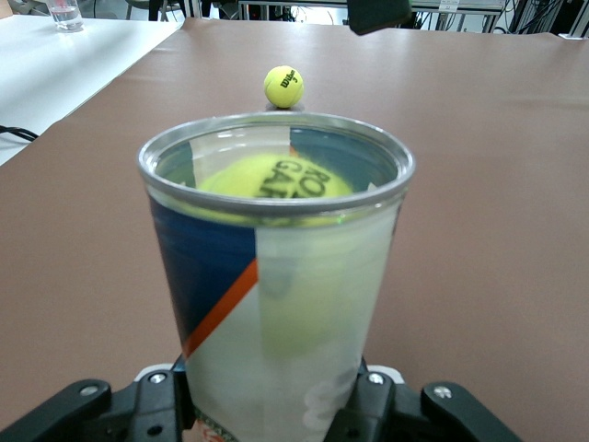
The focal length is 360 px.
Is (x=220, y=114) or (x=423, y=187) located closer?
(x=423, y=187)

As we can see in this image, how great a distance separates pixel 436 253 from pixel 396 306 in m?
0.086

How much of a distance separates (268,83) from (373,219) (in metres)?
0.562

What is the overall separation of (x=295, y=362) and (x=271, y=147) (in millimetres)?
77

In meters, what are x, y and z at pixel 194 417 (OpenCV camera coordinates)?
(-0.038, 0.070, 0.129)

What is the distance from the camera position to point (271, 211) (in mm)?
77

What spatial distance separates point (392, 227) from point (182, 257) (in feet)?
0.182

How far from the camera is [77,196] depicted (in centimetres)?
42.5

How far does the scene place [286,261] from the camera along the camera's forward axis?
0.084m

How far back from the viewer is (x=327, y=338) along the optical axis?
99 millimetres

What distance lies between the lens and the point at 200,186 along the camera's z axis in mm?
123

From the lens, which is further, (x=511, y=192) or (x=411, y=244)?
(x=511, y=192)

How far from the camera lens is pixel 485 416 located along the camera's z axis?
0.096 metres

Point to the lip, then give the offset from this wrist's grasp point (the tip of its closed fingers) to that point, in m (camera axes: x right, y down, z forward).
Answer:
[277, 184], offset (0.003, -0.078, -0.028)

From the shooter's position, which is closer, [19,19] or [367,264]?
[367,264]

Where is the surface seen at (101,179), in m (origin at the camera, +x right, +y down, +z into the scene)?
(-0.251, -0.059, 0.455)

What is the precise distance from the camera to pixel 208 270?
0.088 m

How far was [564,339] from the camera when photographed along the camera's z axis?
11.50 inches
